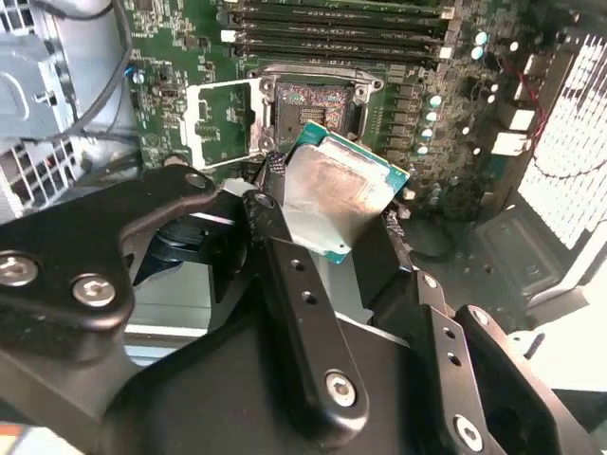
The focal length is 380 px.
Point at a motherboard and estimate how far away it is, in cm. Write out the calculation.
Position in the image: (403, 78)
Opposite edges: (135, 109), (533, 109)
Size in pixels = 533 - 135 = 398 px
Real size ≈ 30.0 cm
Distance from the camera = focal length × real size / size in pixels = 380 × 30.0 / 398 = 28.6 cm
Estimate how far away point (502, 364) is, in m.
0.10
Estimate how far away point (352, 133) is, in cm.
30.4
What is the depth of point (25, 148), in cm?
26.8
